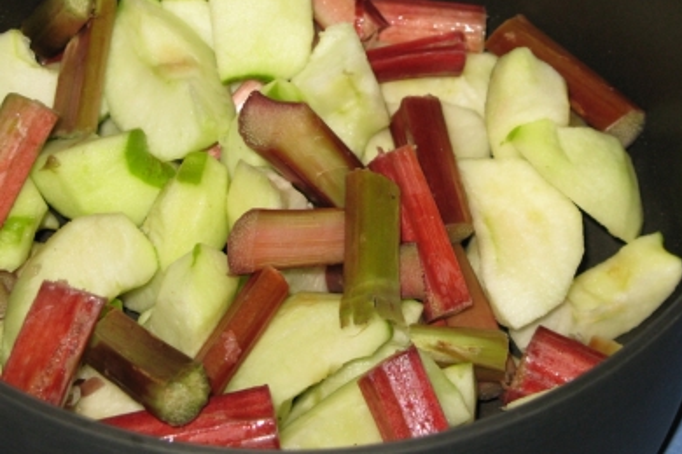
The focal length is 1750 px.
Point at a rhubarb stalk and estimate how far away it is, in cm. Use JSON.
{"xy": [425, 234], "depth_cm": 53.7}
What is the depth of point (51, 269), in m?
0.52
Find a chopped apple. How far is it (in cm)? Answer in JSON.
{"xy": [163, 79], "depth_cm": 56.4}
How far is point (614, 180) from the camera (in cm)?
56.2
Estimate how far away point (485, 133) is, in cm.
58.2
